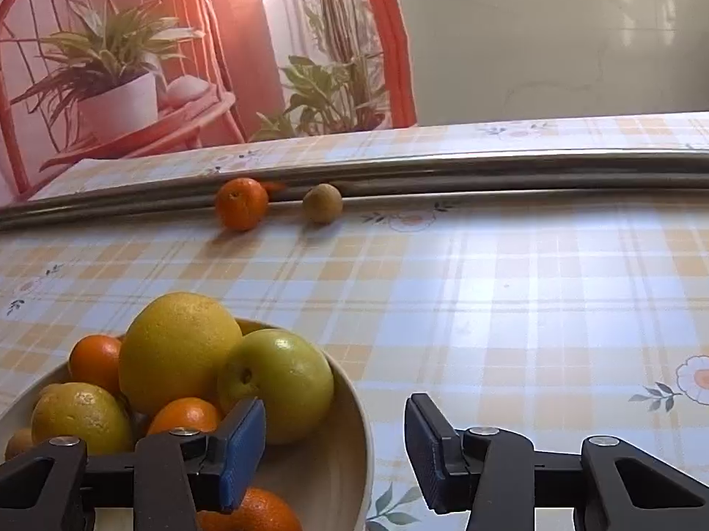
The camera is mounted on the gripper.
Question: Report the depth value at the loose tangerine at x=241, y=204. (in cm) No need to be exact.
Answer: 38

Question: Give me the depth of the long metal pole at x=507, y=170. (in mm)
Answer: 351

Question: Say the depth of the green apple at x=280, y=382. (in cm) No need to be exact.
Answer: 20

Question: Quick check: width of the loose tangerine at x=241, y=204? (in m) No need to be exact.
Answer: 0.04

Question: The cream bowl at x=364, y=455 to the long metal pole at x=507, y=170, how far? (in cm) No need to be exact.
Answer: 24

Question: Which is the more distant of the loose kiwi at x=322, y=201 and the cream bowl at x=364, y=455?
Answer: loose kiwi

